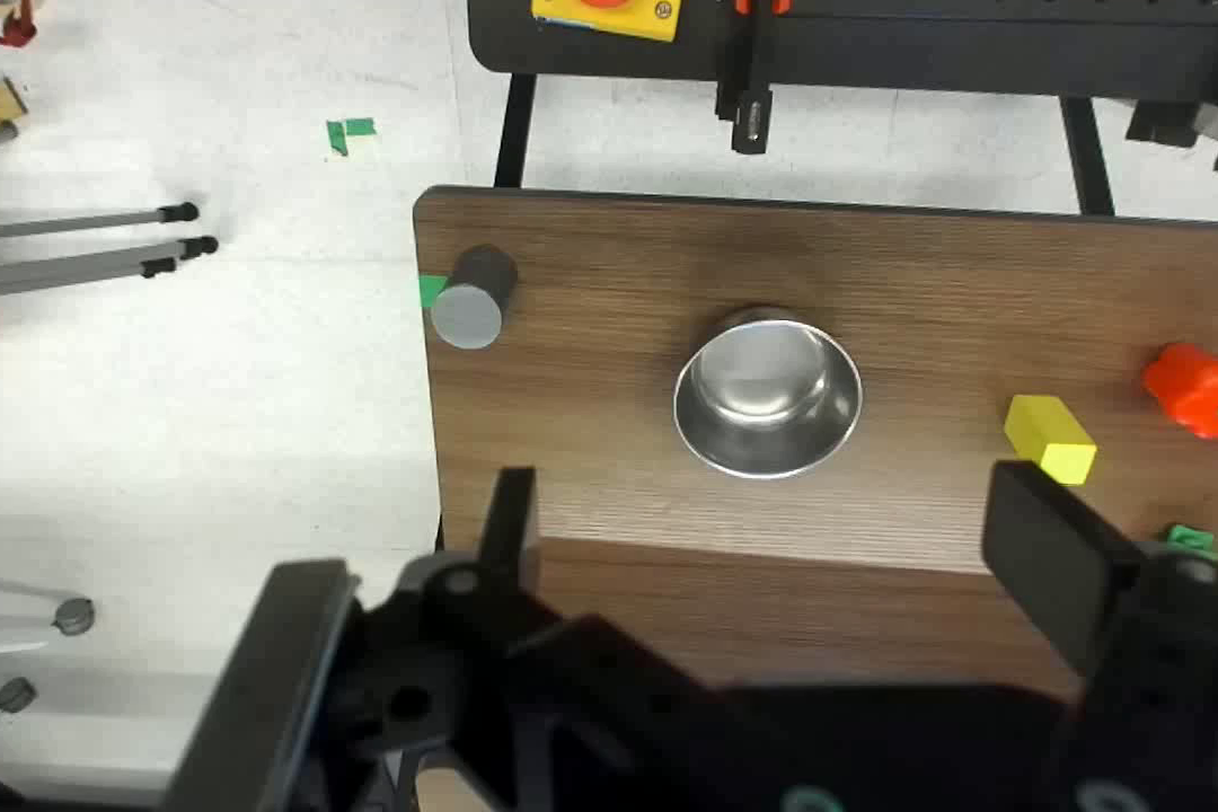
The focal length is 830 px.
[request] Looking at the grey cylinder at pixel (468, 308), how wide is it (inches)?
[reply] I'd estimate 1.5 in.
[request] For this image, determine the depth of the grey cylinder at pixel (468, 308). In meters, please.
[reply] It's about 0.491 m away.
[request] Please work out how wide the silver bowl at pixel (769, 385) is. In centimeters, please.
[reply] I'd say 11.4 cm.
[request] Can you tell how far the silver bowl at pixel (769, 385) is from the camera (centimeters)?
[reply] 57.3 cm from the camera.
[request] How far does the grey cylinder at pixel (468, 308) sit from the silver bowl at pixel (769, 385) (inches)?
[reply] Just about 8.4 in.
